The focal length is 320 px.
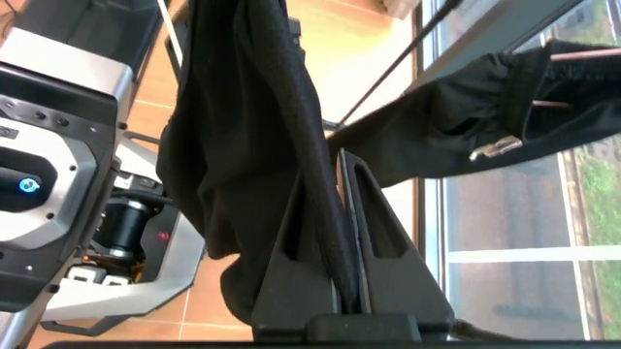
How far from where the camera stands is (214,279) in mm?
1173

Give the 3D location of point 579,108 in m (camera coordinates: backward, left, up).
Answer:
(-0.480, -0.416, 0.104)

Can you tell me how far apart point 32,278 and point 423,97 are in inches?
21.01

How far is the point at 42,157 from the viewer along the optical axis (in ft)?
1.197

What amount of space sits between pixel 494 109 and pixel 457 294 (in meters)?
1.226

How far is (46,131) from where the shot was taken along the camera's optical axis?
1.223ft

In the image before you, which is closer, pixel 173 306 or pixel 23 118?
pixel 23 118

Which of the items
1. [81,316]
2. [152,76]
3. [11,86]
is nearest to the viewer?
[11,86]

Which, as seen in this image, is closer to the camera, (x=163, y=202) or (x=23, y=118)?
(x=23, y=118)

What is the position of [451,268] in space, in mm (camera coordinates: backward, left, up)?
(-1432, -645, -428)

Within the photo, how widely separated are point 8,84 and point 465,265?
1.523 meters

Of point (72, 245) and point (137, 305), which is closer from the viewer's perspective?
point (72, 245)

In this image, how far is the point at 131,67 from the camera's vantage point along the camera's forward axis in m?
0.418

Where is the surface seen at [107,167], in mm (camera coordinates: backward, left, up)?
(-423, 280, 11)

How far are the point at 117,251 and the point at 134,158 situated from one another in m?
0.287

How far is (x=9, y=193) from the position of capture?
1.151ft

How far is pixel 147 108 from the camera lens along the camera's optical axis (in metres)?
1.236

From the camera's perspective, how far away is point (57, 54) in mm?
386

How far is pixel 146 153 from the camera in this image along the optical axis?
98.6 centimetres

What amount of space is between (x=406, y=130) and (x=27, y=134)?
512 millimetres

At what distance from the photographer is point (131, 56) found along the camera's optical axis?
1.375ft

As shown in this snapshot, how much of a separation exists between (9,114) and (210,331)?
3.260 ft

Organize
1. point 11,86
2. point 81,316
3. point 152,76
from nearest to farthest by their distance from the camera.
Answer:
1. point 11,86
2. point 81,316
3. point 152,76
